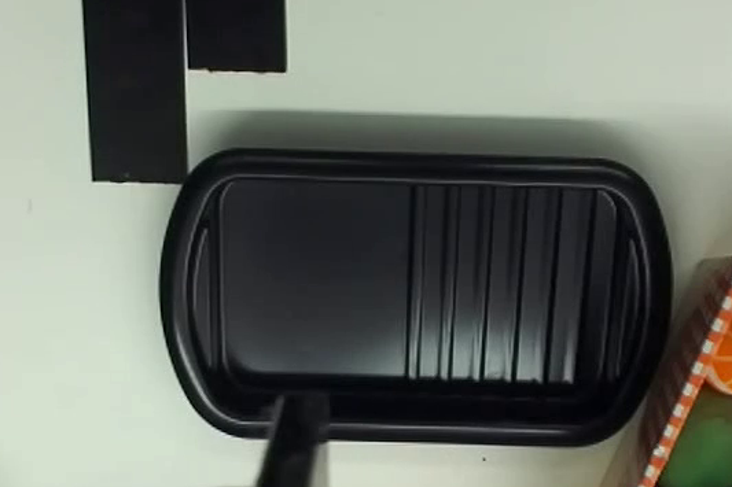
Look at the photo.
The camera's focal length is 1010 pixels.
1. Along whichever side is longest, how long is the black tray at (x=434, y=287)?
around 256 millimetres
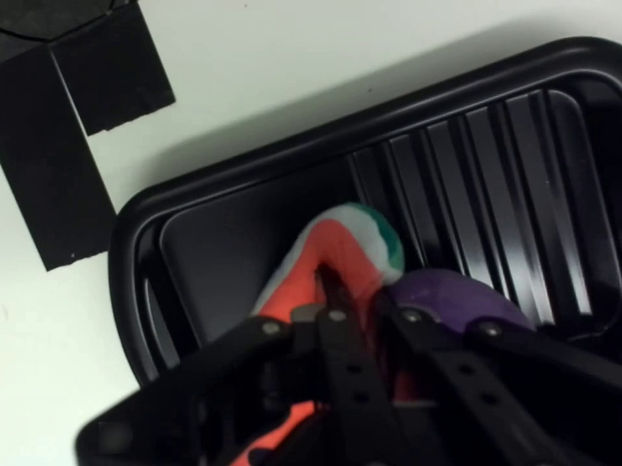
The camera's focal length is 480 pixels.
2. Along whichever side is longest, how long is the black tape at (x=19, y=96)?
around 108 millimetres
